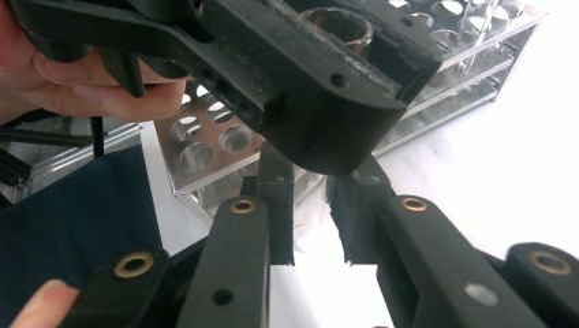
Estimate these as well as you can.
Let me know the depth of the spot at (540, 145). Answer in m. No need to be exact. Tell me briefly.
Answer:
From the viewpoint of this photo, the spot at (540, 145) is 0.21 m away.
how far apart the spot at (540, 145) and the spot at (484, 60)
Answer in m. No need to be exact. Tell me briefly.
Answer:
The distance of the spot at (540, 145) from the spot at (484, 60) is about 0.07 m.
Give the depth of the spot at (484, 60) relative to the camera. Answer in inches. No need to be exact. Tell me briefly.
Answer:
The spot at (484, 60) appears at a camera distance of 8 in.
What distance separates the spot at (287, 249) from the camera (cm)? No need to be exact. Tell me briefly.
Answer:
The z-distance from the camera to the spot at (287, 249) is 8 cm.
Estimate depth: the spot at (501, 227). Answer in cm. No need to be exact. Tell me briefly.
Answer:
The camera is separated from the spot at (501, 227) by 18 cm.
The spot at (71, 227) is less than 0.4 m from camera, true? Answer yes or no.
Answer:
Yes.
